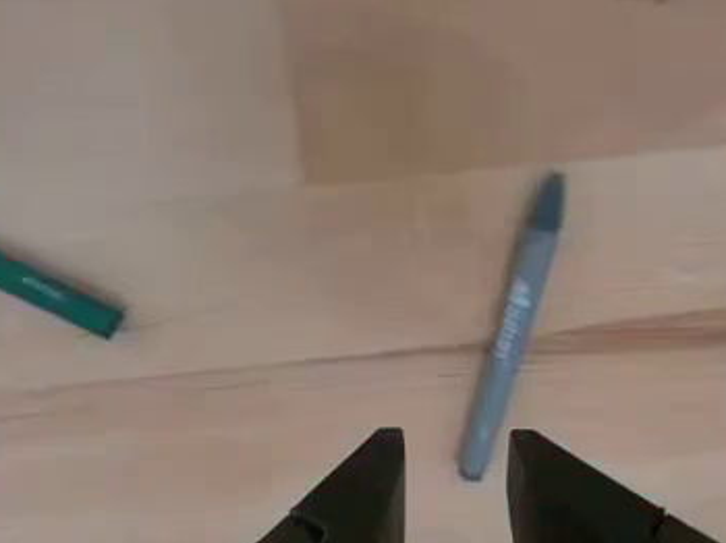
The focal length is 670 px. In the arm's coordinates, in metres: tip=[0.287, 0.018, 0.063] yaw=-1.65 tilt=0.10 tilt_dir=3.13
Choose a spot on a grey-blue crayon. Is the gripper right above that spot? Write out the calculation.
Grey-blue crayon: pixel (536, 251)
Where the gripper would land: (437, 285)
Offset right in the picture: about 0.025 m
Offset up in the picture: about 0.010 m
Picture right, in the arm's axes = (cos(yaw), sin(yaw)) = (cos(-1.65), sin(-1.65)) = (-0.079, -0.997)
Picture up, in the arm's axes = (-sin(yaw), cos(yaw)) = (0.997, -0.079)
Move = offset right * picture right + offset up * picture up = 0.025 * (-0.079, -0.997) + 0.010 * (0.997, -0.079) = (0.008, -0.026) m
New position = tip + move = (0.287, 0.018) + (0.008, -0.026) = (0.295, -0.008) m
Length of the move = sqrt(0.008^2 + (-0.026)^2) = 0.027 m
Lined up (within 0.02 m)? 0.027 >= 0.02, so no
